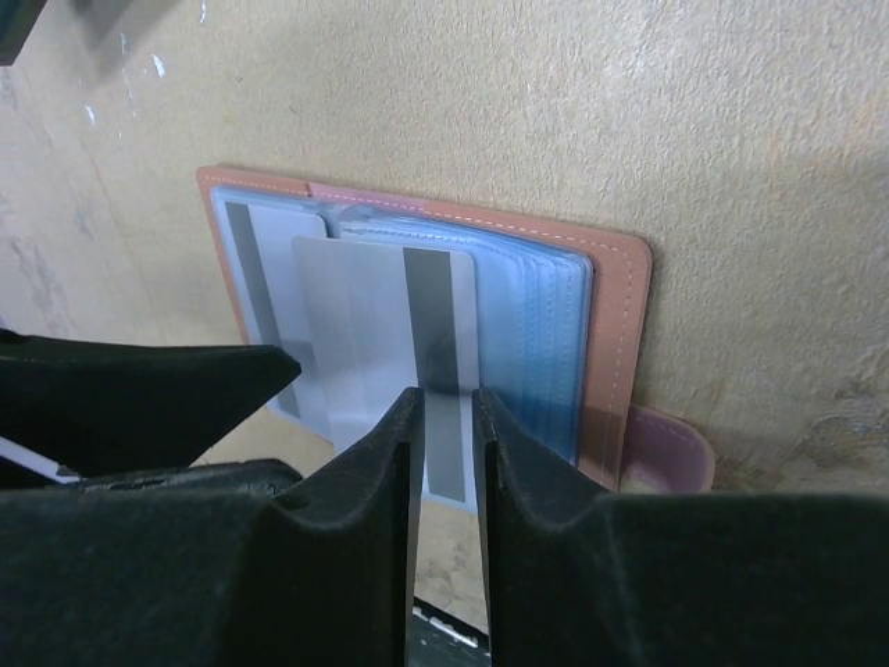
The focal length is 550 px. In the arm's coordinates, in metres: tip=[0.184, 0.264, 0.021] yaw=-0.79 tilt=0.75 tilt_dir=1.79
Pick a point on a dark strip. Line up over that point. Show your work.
Dark strip: pixel (427, 267)
Spot straight below the gripper: (458, 391)
Offset right in the picture ≈ -0.009 m
Offset up in the picture ≈ 0.035 m
Picture right, in the arm's axes = (cos(yaw), sin(yaw)) = (cos(-0.79), sin(-0.79)) = (0.704, -0.710)
Picture up, in the arm's axes = (-sin(yaw), cos(yaw)) = (0.710, 0.704)
Move = offset right * picture right + offset up * picture up = -0.009 * (0.704, -0.710) + 0.035 * (0.710, 0.704) = (0.019, 0.031) m
Target = tip + move = (0.184, 0.264) + (0.019, 0.031) = (0.203, 0.295) m
Distance to move = sqrt(0.019^2 + 0.031^2) = 0.036 m
Already lined up (within 0.02 m)? 0.036 >= 0.02, so no
